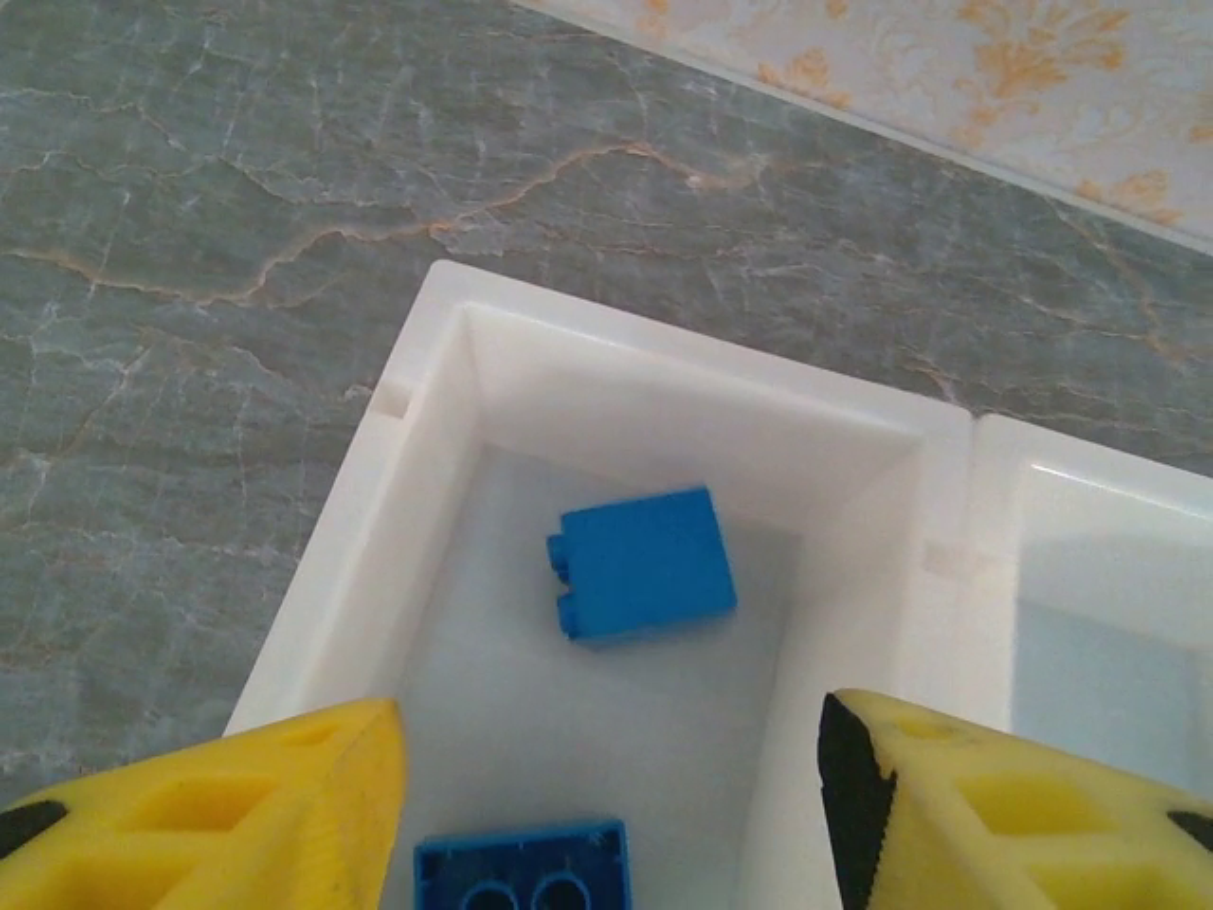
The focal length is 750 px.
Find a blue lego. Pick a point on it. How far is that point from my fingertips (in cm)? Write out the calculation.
Where the fingertips would meet: pixel (606, 732), depth ~ 9.4 cm
Blue lego: pixel (641, 564), depth ~ 18.2 cm
Ahead = object depth - fingertip depth = 18.2 - 9.4 = 8.8 cm
Right of the fingertips ~ 1.0 cm
Down from the fingertips ~ -0.9 cm
Distance = sqrt(ahead**2 + right**2 + down**2) = sqrt(8.8**2 + 1.0**2 + (-0.9)**2) = 8.9 cm
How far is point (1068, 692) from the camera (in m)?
0.21
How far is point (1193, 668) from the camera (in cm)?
21.4
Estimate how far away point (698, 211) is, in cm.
26.9
